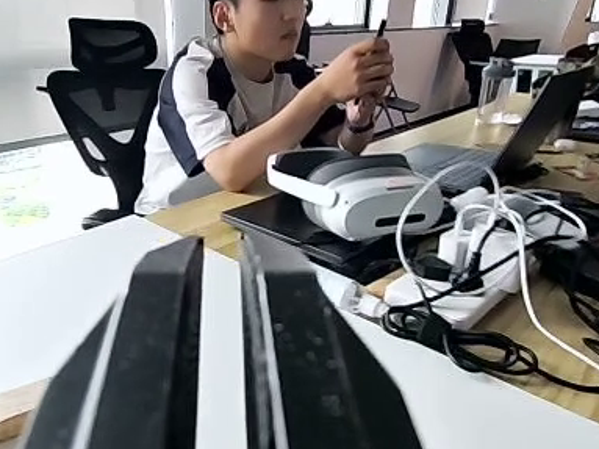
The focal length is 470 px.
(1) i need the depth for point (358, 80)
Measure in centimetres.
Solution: 75.7 cm
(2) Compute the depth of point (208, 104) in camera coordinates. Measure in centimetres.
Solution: 96.3 cm
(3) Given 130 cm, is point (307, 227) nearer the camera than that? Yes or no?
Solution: yes
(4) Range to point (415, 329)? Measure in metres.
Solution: 0.517 m
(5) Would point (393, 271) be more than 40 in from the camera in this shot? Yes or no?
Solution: no
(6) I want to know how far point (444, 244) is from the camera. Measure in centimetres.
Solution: 61.3 cm
